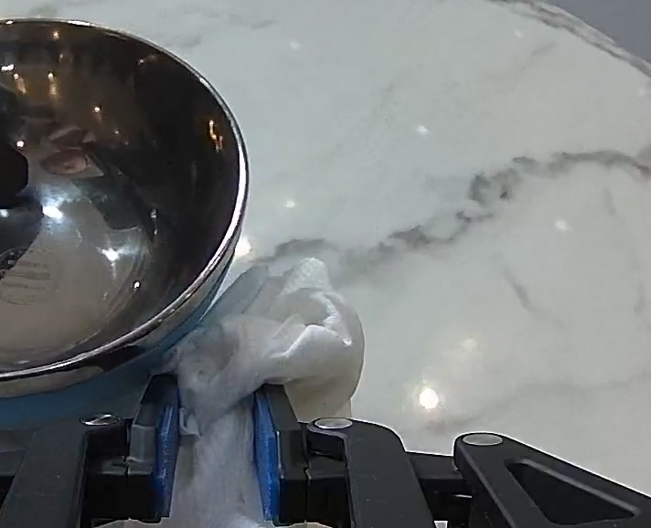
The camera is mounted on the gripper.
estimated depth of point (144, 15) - 325 millimetres.
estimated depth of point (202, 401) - 130 millimetres.
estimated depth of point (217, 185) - 165 millimetres.
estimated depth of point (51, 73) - 178 millimetres.
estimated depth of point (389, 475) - 85 millimetres.
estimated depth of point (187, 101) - 173 millimetres.
